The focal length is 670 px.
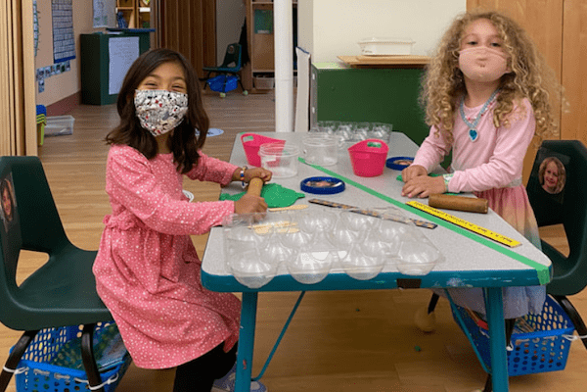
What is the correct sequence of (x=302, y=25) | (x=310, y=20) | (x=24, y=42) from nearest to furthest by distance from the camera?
(x=310, y=20) → (x=302, y=25) → (x=24, y=42)

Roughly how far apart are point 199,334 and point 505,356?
0.70 meters

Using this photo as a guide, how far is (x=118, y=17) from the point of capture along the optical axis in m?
10.2

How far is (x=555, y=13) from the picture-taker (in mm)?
3279

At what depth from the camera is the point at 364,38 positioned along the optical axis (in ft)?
10.1

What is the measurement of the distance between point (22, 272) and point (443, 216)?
211 centimetres

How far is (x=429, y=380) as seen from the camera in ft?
6.68

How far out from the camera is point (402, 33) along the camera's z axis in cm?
310

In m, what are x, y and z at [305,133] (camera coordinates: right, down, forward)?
(0.05, -0.23, 2.48)

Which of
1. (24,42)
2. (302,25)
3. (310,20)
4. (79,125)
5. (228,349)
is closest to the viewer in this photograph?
(228,349)

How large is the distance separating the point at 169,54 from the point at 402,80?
1437 mm

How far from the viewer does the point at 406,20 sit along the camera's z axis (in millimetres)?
3082

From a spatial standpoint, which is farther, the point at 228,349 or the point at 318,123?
the point at 318,123

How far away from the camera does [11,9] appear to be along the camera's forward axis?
15.7 ft

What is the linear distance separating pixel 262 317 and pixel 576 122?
2003 millimetres

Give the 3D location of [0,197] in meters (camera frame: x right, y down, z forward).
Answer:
(-0.73, 0.00, 1.65)

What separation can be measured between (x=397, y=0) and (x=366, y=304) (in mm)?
1406

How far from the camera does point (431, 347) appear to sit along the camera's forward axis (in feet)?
7.39

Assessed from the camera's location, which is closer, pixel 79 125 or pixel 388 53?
pixel 388 53

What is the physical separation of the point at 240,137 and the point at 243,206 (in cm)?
88

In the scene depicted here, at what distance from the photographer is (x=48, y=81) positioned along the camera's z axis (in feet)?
23.6

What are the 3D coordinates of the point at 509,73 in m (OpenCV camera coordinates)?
(0.61, -0.35, 1.89)
